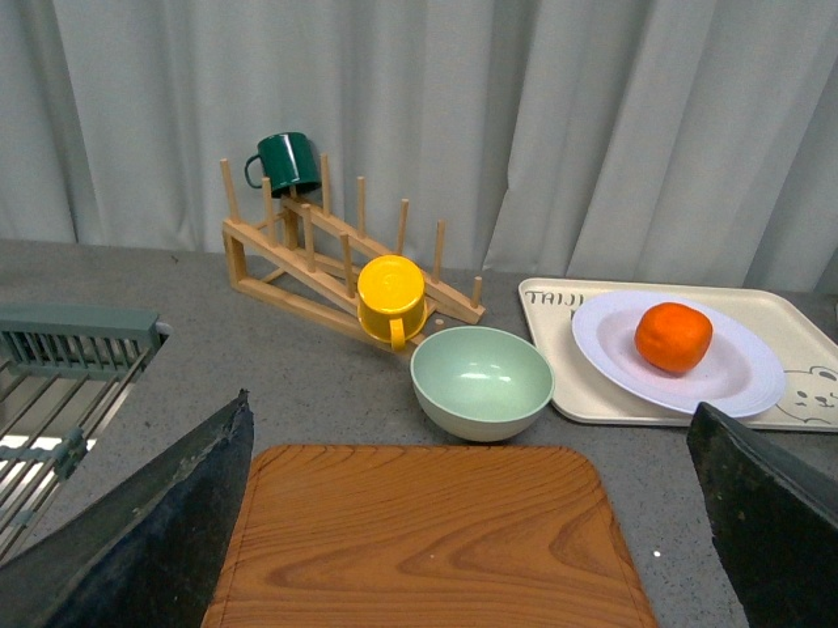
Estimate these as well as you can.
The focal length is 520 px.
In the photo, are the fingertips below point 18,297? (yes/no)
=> Yes
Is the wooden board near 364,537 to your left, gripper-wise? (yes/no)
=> Yes
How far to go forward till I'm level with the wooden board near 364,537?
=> 0.182 m
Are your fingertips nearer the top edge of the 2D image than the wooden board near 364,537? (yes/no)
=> Yes
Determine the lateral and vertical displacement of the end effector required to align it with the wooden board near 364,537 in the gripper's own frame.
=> 0.051 m left, 0.272 m down
